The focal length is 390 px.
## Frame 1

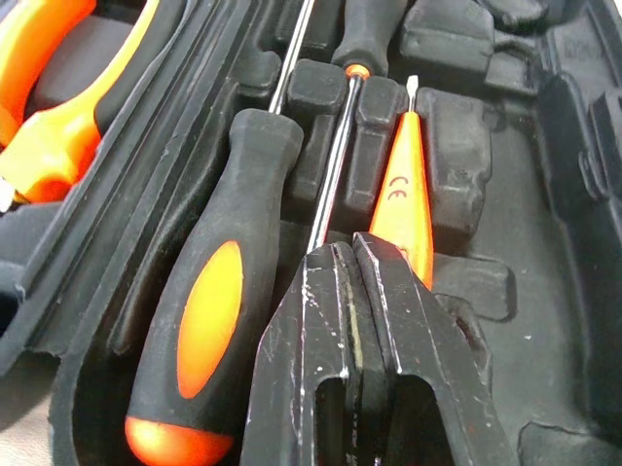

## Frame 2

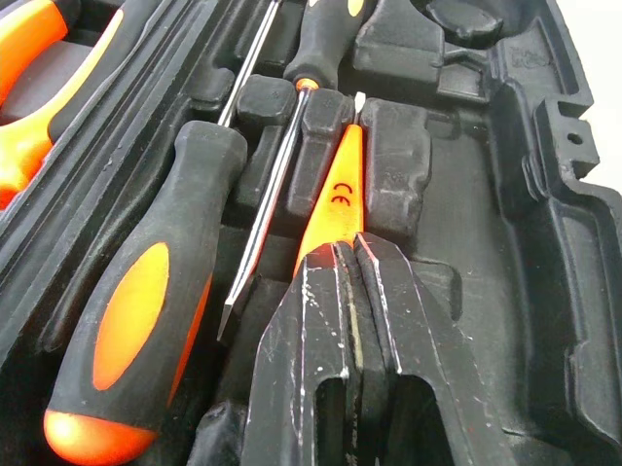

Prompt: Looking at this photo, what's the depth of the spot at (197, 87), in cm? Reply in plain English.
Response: The camera is 12.3 cm from the spot at (197, 87).

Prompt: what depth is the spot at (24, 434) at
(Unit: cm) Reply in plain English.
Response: 7.4 cm or so.

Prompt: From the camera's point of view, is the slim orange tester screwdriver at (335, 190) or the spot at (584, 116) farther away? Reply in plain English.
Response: My answer is the spot at (584, 116).

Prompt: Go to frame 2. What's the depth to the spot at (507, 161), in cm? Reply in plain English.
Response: The camera is 12.9 cm from the spot at (507, 161).

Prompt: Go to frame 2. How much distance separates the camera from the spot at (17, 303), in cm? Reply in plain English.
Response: Roughly 7.9 cm.

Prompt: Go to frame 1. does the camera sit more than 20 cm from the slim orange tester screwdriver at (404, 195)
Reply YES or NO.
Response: NO

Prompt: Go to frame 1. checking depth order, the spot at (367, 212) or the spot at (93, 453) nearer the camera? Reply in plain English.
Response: The spot at (93, 453), it seems.

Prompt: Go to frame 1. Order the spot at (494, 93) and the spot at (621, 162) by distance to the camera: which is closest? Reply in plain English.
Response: The spot at (621, 162) sits closer.

